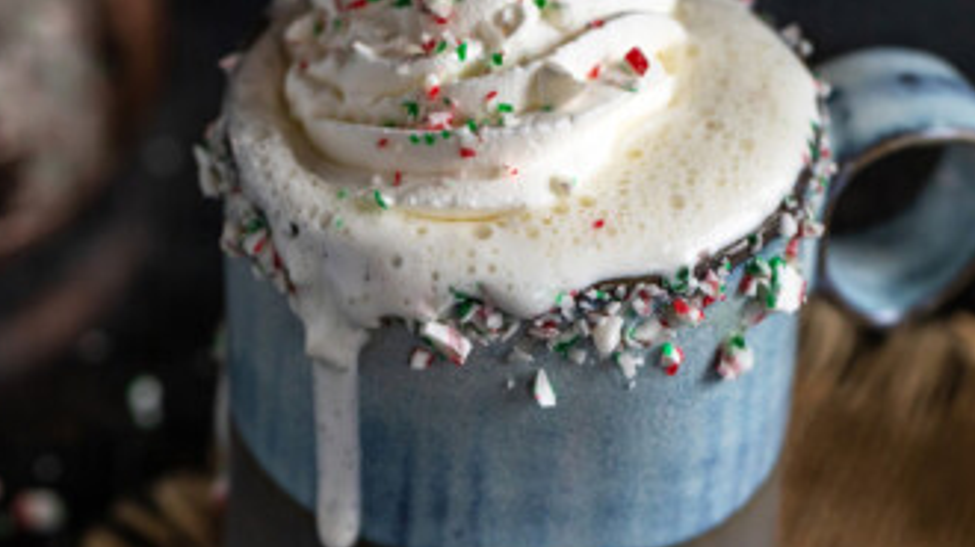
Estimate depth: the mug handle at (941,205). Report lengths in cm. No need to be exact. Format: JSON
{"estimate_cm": 53}
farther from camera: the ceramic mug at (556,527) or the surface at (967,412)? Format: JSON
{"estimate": "surface at (967,412)"}
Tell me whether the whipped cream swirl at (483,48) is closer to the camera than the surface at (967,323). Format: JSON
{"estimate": true}
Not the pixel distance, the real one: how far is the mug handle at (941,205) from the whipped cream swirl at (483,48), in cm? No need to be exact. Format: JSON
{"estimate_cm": 9}
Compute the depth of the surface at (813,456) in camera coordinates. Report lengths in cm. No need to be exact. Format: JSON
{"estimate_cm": 58}
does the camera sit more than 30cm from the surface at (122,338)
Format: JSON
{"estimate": true}
